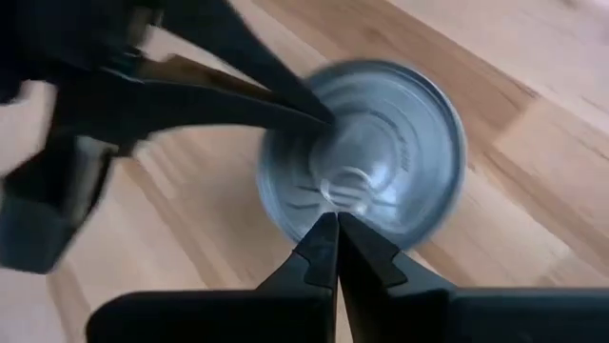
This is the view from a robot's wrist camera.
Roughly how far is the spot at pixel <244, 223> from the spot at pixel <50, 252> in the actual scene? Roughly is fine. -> around 3 inches
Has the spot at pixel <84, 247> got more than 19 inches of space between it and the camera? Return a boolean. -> false
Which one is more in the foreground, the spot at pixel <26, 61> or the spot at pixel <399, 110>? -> the spot at pixel <26, 61>
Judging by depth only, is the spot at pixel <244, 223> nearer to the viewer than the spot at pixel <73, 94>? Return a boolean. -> false
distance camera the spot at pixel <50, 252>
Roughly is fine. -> around 4 inches
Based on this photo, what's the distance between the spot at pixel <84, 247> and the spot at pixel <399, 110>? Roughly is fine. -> around 9 inches
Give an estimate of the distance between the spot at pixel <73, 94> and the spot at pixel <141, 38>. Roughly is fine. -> around 1 inch
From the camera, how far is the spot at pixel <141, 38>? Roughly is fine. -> around 4 inches
